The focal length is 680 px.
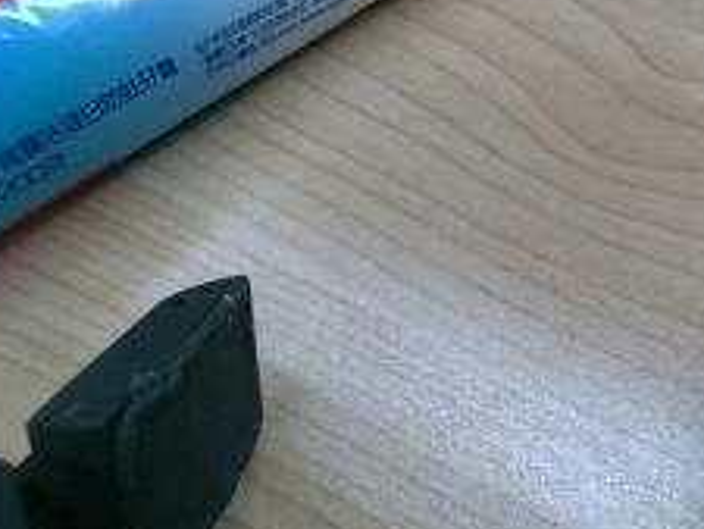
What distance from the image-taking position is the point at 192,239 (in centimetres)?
12.6

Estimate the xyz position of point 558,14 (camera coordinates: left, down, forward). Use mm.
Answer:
(-44, -54, 140)

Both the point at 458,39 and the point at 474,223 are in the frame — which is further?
the point at 458,39

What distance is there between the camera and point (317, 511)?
0.100 m

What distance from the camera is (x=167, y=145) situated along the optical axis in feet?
0.451

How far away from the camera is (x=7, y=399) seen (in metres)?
0.116

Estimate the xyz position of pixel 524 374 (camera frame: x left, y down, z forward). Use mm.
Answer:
(-27, 17, 104)

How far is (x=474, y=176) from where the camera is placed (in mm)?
123

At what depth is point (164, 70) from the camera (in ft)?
0.391

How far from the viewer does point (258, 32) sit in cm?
12.6

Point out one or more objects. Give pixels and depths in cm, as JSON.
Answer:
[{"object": "toothpaste tube", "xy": [117, 42], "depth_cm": 11.4}]

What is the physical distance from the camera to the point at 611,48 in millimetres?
134

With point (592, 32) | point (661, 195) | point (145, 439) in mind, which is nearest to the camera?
point (145, 439)

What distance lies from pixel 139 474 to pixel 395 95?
9.2 cm

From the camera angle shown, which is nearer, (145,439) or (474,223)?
(145,439)

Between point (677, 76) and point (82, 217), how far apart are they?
0.116m

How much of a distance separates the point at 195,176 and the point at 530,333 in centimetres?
6.8

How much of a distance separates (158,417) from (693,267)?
8.7 centimetres
